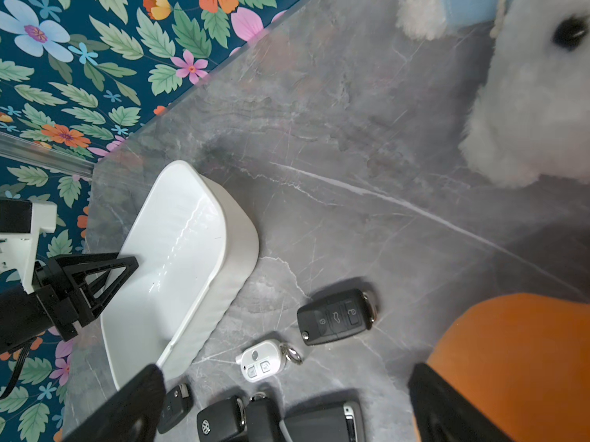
Measured along the approach axis, the fingertips are short of the car key at (333, 318) by 0.101 meters.
For a straight-on approach to the black flip key at (221, 419), shift the end effector 0.058 meters left and 0.197 meters down.
Measured against the claw, the car key at (333, 318) lies right.
Right now, the white key fob is 0.172 meters from the gripper tips.
In the pointing direction, the distance still to close between the jaws and the black flip key at (221, 419) is 0.098 meters.
